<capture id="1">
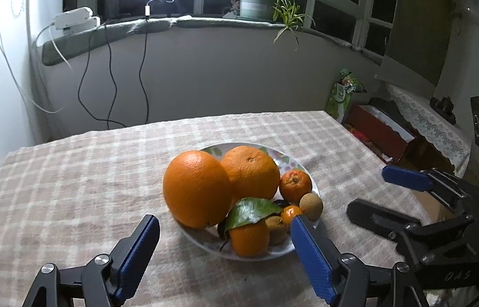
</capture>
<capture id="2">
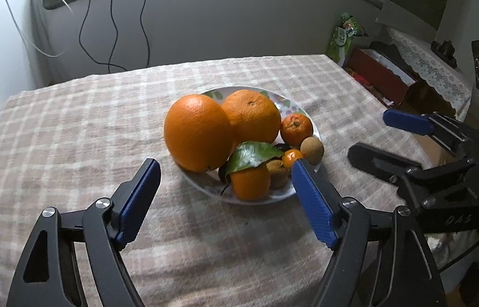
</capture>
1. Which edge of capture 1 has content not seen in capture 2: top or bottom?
top
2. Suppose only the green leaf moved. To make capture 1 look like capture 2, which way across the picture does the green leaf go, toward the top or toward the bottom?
toward the top
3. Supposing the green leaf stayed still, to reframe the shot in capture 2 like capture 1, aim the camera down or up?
up
